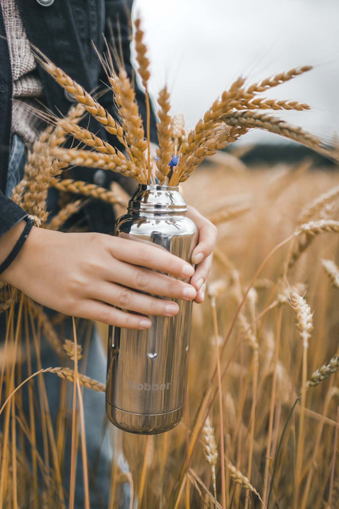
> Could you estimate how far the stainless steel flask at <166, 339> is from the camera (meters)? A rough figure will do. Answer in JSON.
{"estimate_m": 0.43}
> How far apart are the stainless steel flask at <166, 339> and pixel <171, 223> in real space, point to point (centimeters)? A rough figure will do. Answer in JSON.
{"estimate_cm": 11}
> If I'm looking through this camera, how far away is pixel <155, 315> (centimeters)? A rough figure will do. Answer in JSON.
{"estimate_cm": 41}
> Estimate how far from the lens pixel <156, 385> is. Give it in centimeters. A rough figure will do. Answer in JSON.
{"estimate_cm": 43}
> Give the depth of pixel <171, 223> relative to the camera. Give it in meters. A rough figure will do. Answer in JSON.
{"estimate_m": 0.41}
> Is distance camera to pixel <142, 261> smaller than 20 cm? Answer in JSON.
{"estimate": false}
